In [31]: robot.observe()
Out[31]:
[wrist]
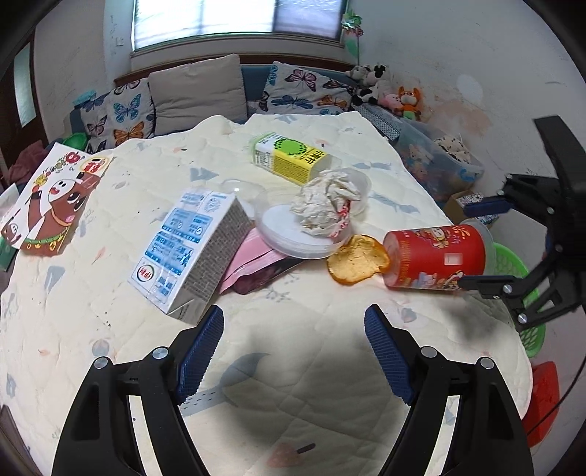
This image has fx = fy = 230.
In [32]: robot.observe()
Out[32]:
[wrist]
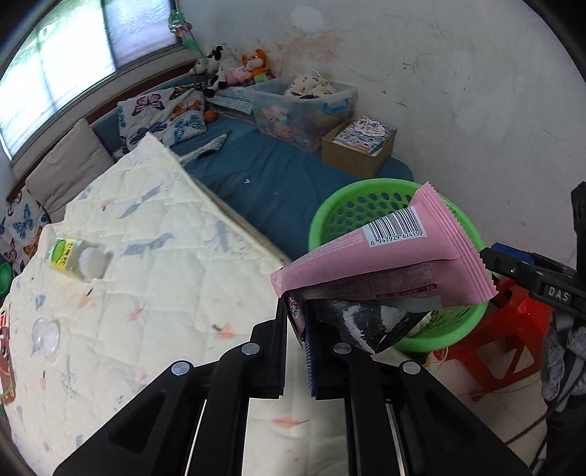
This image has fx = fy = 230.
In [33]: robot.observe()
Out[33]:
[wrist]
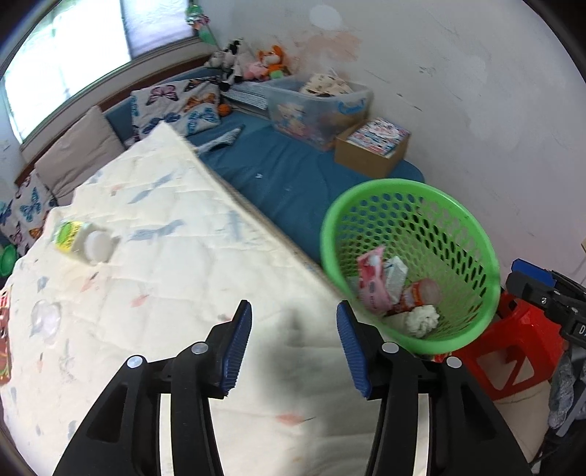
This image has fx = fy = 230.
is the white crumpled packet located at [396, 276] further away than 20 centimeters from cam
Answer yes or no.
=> Yes
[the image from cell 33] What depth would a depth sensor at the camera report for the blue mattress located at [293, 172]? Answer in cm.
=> 77.5
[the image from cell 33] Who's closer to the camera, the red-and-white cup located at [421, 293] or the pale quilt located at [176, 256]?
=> pale quilt
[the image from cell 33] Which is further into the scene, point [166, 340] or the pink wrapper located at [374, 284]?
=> pink wrapper located at [374, 284]
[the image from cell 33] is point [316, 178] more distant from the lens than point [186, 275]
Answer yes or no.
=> Yes
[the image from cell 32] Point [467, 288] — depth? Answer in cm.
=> 7.7
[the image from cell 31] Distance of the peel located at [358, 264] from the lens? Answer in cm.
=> 21.9
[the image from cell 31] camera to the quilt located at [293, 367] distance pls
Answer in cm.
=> 16.4
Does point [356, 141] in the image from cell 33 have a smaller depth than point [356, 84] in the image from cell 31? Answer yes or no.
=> Yes
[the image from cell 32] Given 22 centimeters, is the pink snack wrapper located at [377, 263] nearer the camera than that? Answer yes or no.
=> Yes
